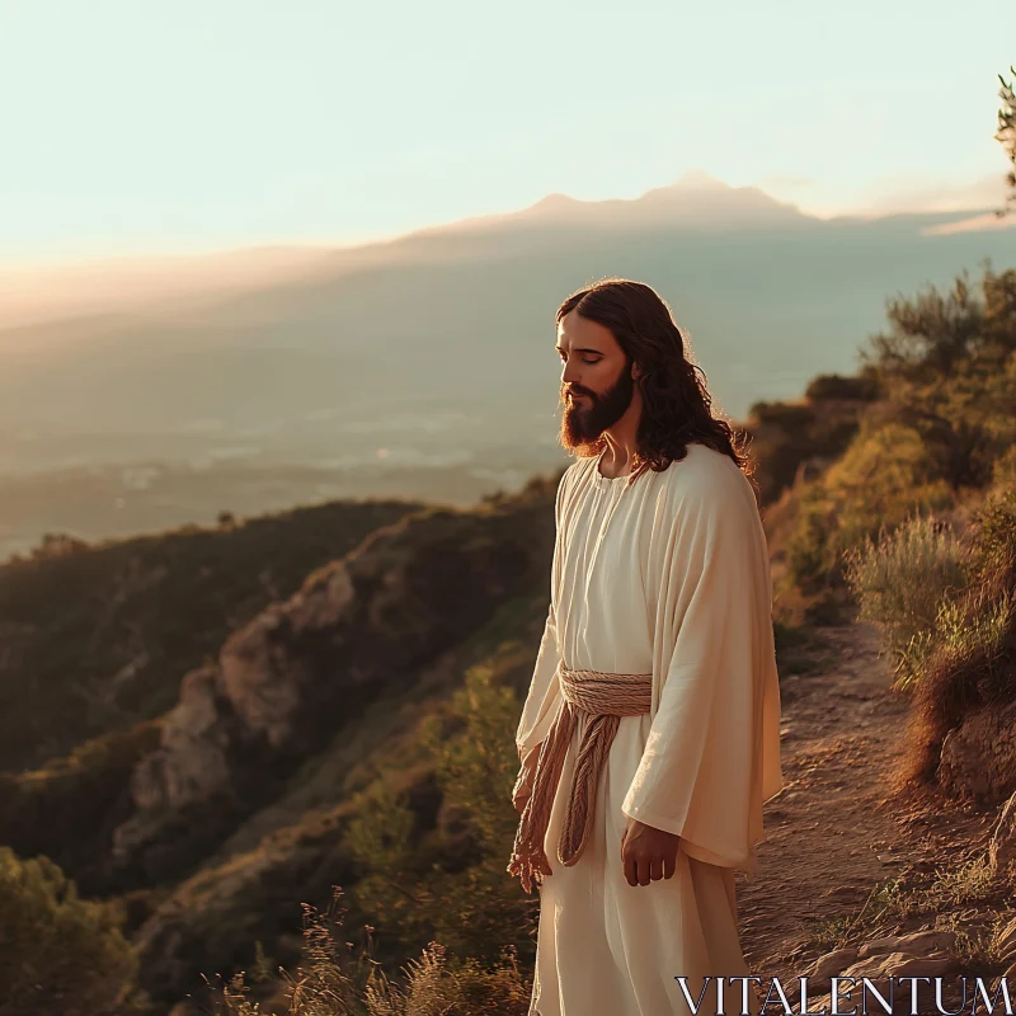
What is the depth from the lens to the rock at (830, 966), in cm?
295.3
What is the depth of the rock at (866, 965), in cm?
275.2
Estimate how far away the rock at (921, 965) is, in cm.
262.5
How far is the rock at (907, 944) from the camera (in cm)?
277.5
